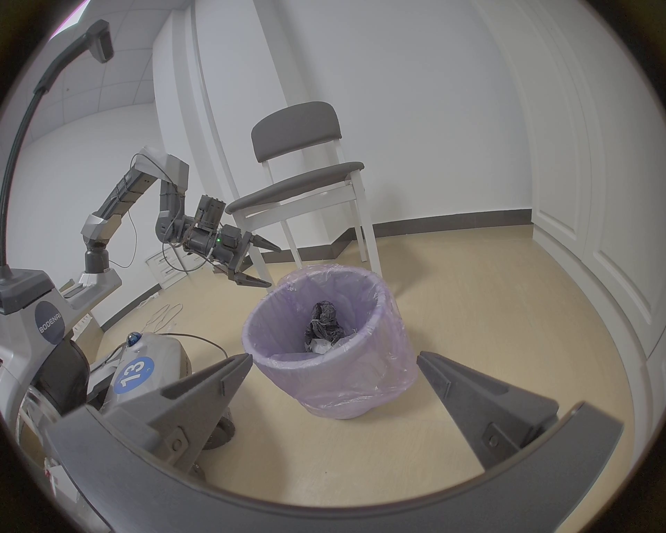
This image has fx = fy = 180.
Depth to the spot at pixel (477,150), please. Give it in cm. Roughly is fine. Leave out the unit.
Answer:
67
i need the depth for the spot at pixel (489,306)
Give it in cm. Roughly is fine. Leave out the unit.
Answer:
41
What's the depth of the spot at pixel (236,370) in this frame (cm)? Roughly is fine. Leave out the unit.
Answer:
7
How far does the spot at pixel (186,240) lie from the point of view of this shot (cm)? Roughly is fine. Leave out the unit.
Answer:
31
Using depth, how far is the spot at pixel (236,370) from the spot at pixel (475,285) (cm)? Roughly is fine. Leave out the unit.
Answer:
68
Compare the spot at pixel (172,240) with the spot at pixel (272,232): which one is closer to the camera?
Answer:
spot at pixel (172,240)
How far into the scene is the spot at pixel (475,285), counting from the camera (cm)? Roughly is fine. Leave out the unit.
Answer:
50
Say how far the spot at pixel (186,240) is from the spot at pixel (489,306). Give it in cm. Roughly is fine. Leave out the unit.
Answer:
78
